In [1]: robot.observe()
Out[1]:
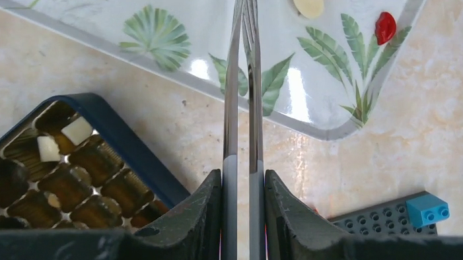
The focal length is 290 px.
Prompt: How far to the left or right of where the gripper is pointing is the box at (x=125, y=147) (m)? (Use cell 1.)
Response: left 0.12 m

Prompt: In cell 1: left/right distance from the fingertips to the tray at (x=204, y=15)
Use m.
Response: left 0.05 m

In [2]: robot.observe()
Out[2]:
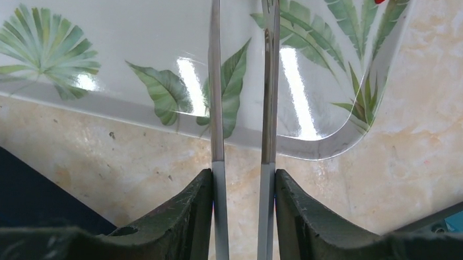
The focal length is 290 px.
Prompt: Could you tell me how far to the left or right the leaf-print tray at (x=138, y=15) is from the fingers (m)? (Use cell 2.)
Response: left 0.08 m

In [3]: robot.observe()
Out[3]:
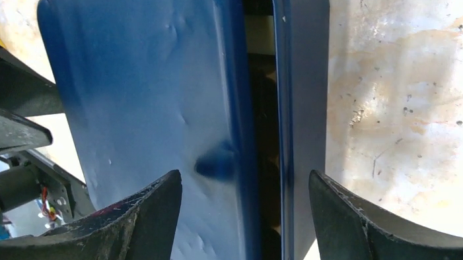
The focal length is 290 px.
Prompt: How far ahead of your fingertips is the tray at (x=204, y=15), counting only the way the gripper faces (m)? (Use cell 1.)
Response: approximately 0.20 m

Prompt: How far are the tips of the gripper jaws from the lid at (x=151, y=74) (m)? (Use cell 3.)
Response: approximately 0.07 m

